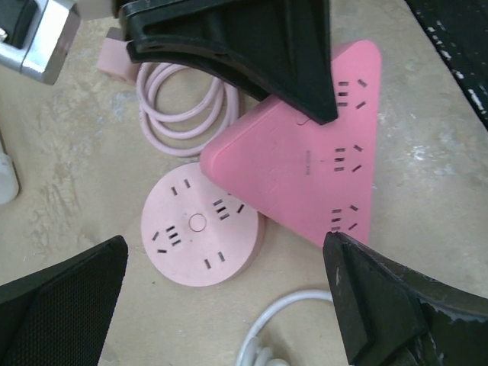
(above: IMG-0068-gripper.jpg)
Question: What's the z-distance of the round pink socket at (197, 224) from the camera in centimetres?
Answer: 26.5 cm

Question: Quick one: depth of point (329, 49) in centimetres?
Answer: 18.1 cm

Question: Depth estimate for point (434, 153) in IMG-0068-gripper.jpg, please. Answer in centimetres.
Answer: 26.1 cm

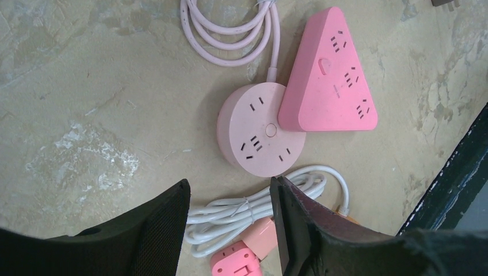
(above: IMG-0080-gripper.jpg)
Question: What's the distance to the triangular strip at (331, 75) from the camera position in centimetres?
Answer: 25.5 cm

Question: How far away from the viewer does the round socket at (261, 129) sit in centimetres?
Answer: 25.5 cm

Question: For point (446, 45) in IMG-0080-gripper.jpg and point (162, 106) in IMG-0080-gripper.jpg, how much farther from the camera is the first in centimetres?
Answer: 12.0 cm

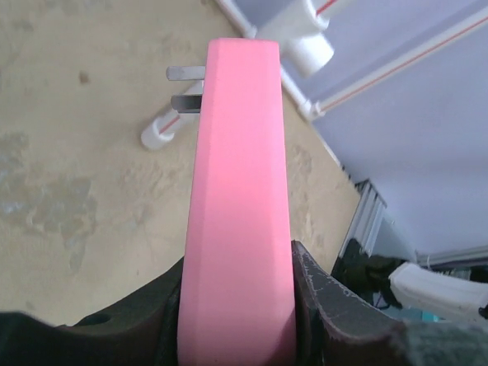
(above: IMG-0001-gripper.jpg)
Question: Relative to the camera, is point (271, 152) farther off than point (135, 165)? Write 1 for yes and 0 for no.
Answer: 0

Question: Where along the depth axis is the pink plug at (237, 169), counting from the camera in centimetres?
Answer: 11.2 cm

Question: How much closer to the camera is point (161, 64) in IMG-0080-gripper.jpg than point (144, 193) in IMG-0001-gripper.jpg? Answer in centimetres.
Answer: 26.1 cm

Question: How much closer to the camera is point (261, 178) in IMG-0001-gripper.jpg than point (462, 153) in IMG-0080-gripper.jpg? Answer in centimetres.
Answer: 32.3 cm

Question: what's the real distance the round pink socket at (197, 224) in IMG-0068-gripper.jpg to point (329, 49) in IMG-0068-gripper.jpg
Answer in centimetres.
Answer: 16.0 cm

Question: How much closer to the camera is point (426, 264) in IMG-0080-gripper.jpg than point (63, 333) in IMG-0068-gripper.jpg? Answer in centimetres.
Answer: 6.1 cm

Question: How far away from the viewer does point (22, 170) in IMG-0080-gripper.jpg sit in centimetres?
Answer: 22.5 cm

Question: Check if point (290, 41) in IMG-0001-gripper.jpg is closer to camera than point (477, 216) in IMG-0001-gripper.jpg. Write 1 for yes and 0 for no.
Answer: 1

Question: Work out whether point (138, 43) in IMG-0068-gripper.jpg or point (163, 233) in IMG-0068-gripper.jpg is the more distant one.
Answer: point (163, 233) in IMG-0068-gripper.jpg

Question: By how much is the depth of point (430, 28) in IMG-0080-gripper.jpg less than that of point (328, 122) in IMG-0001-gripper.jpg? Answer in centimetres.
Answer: 51.2 cm

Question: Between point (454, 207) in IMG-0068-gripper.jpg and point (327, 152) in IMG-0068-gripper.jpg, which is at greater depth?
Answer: point (454, 207) in IMG-0068-gripper.jpg

